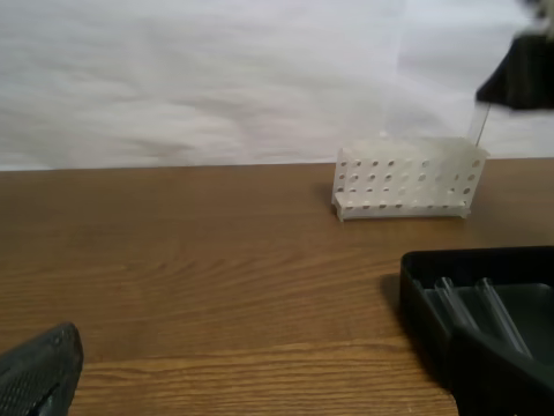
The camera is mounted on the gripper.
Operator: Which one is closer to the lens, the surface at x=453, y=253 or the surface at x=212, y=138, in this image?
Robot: surface at x=453, y=253
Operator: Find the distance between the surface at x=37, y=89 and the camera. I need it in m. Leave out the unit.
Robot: 0.541
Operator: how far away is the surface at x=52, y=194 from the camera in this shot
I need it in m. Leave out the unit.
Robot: 0.526
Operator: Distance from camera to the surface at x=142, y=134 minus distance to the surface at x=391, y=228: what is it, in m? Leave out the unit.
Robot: 0.111
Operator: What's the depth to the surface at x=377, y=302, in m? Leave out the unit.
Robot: 0.366
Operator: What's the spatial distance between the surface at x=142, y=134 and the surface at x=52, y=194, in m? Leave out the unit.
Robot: 0.162
